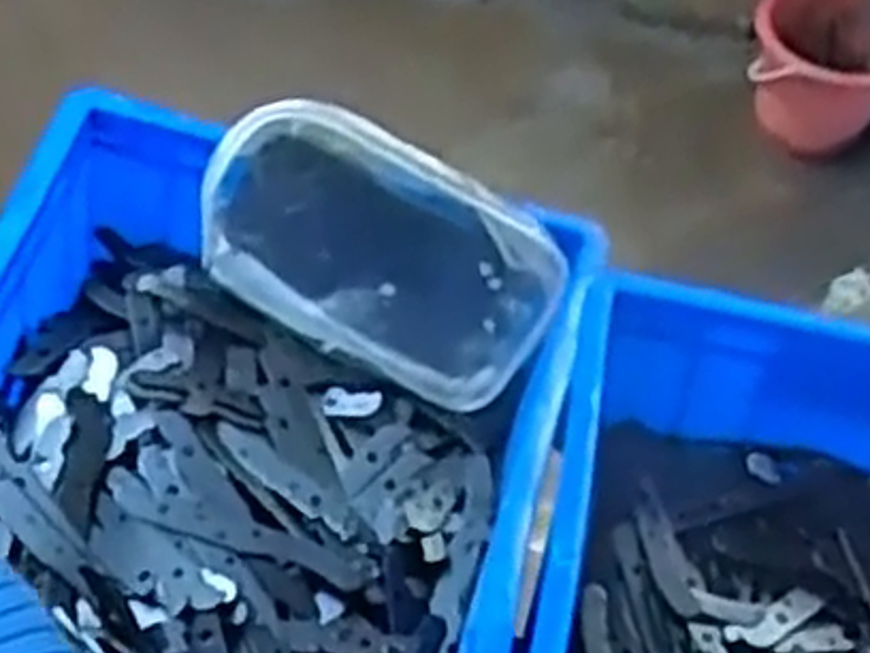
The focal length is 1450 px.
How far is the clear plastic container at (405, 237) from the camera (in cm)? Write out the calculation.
Endpoints: (211, 157), (539, 343)
Actual span: about 20.5 cm
Apparent span = sqrt((539 - 211)^2 + (343 - 157)^2) = 377 px
Distance from the camera = focal length * actual span / apparent span = 1450 * 20.5 / 377 = 78.8 cm
